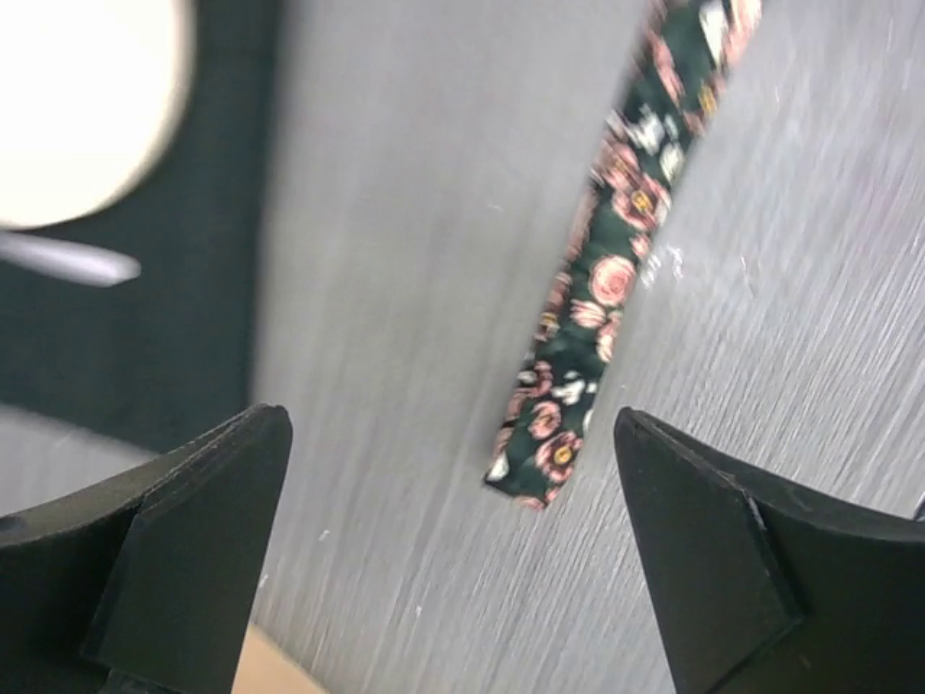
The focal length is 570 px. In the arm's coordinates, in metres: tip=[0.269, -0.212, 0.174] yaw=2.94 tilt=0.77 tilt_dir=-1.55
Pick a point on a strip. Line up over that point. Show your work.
Strip: at (695, 36)
Going straight down, the gripper lands at: (518, 344)
Error right in the image ≈ 0.085 m
Error up in the image ≈ 0.153 m
Image right, in the arm's axes = (cos(yaw), sin(yaw)) = (cos(2.94), sin(2.94)) = (-0.980, 0.200)
Image up, in the arm's axes = (-sin(yaw), cos(yaw)) = (-0.200, -0.980)
Move = error right * image right + error up * image up = 0.085 * (-0.980, 0.200) + 0.153 * (-0.200, -0.980) = (-0.114, -0.133) m
Target = tip + move = (0.269, -0.212) + (-0.114, -0.133) = (0.155, -0.345) m
Length of the move = sqrt((-0.114)^2 + (-0.133)^2) = 0.175 m
Lined up to begin with (within 0.02 m)? 0.175 >= 0.02, so no
